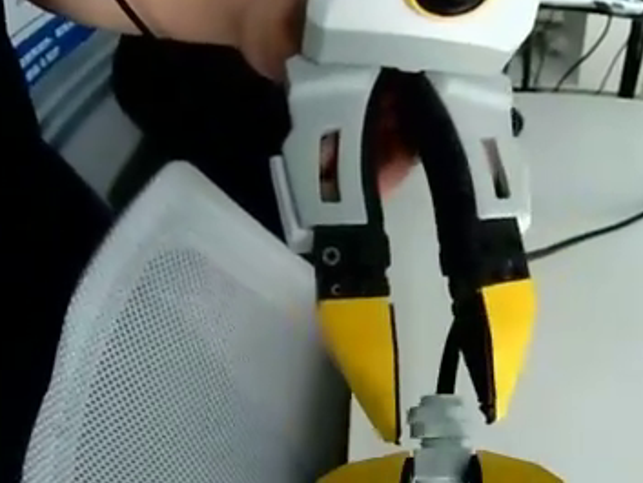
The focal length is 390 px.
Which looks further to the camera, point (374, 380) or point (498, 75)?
point (498, 75)

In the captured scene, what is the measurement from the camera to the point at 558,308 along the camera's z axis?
253mm

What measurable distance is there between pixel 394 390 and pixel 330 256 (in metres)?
0.044

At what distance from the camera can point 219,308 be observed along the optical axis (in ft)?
0.903

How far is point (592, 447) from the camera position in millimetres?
181

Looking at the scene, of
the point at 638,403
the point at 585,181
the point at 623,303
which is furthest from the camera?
the point at 585,181

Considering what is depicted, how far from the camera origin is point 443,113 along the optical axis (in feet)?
0.422

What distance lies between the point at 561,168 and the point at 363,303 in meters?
0.343

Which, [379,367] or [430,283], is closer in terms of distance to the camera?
[379,367]

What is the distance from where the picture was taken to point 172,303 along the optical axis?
0.248m

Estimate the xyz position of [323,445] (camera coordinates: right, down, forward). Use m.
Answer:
(-0.006, 0.162, 0.281)

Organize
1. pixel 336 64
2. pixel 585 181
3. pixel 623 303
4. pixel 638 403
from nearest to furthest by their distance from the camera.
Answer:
1. pixel 336 64
2. pixel 638 403
3. pixel 623 303
4. pixel 585 181

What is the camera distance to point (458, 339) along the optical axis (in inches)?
4.85

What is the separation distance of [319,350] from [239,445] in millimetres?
107

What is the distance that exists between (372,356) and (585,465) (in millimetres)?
201

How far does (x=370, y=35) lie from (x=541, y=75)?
210.4 centimetres

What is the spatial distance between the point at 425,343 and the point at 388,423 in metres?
0.179

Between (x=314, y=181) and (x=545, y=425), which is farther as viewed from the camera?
(x=545, y=425)

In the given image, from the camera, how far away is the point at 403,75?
0.458 feet

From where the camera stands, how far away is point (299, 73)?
129 mm

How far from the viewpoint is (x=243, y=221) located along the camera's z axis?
0.948 ft

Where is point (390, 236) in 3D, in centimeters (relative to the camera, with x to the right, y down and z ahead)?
(6.3, -0.5, 34.9)

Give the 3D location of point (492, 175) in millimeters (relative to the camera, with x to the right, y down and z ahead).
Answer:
(58, -24, 122)
